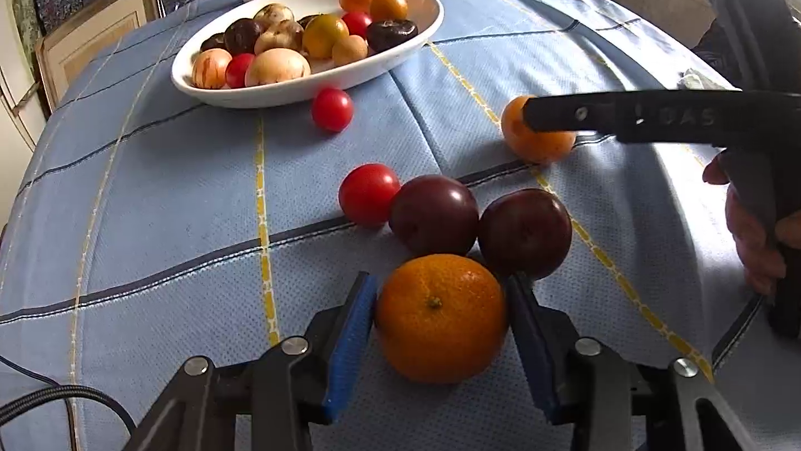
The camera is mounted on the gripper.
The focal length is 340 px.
The true width of the orange-yellow fruit at pixel <440, 317> is 4.2 centimeters.
The small red fruit at pixel <236, 70> is at a depth of 20.9 centimeters.
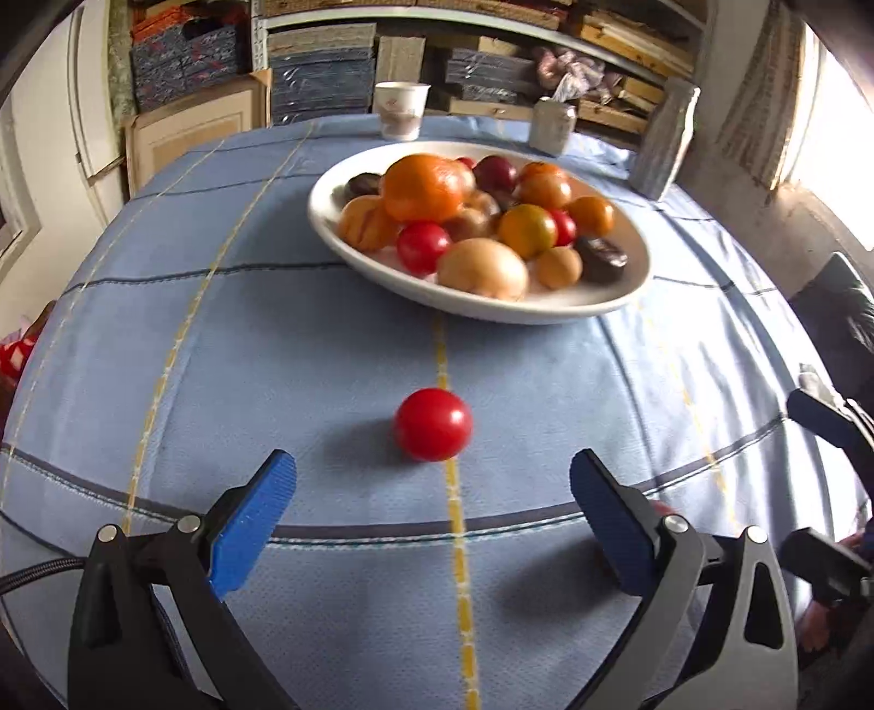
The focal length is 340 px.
The glossy red round fruit at pixel <566, 225> is at a depth of 21.1 centimeters.
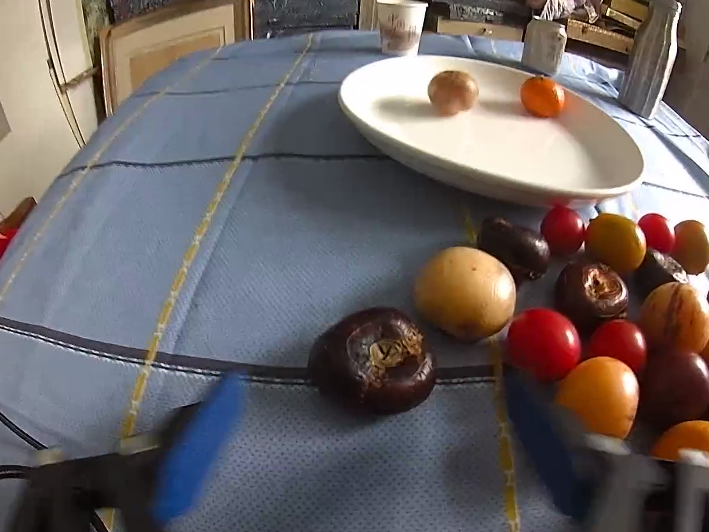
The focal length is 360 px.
The tangerine at pixel <543, 97> is at a depth of 28.2 centimeters.
